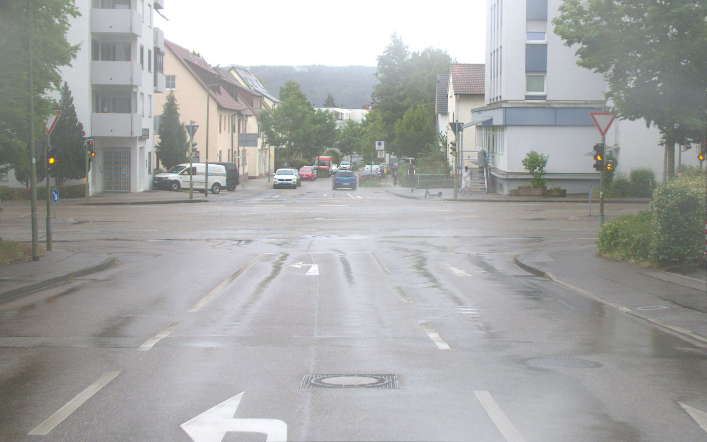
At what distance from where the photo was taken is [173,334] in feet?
44.1

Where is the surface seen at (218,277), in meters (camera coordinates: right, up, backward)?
(-2.42, -1.10, -23.09)

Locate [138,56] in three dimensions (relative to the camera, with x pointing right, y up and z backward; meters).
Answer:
(-12.63, 9.47, -75.00)

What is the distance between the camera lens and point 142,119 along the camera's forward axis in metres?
67.2

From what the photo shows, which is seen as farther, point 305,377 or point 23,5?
point 23,5

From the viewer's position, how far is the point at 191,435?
309 inches

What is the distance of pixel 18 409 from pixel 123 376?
5.13ft

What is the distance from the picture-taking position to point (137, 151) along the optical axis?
7102 centimetres

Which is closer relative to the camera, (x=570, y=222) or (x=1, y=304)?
(x=1, y=304)

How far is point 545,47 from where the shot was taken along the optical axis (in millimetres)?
67879

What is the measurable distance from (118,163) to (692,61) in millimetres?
45887

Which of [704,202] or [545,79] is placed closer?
[704,202]

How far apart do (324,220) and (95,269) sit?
80.2 ft

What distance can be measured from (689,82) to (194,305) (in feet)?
55.6

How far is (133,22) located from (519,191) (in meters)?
22.1

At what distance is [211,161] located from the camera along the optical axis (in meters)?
78.7

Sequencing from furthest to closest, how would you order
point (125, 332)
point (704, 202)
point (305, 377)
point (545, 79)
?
point (545, 79) > point (704, 202) > point (125, 332) > point (305, 377)

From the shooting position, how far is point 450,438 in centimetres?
795

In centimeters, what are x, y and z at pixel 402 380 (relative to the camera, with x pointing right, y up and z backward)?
(42, -132, -1023)

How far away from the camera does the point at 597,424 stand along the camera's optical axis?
8.65m

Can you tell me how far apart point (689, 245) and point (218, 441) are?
688 inches

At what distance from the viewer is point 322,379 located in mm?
10392

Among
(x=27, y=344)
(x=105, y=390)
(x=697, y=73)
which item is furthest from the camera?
(x=697, y=73)
